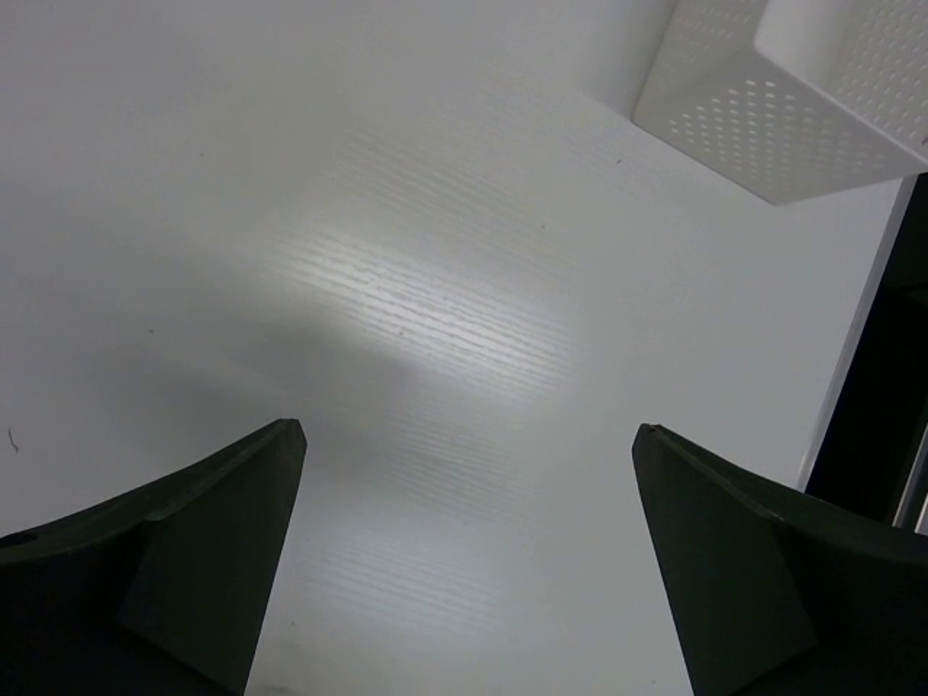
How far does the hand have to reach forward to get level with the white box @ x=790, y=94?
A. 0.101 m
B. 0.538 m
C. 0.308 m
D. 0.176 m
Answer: D
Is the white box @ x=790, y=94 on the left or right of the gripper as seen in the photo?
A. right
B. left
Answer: A
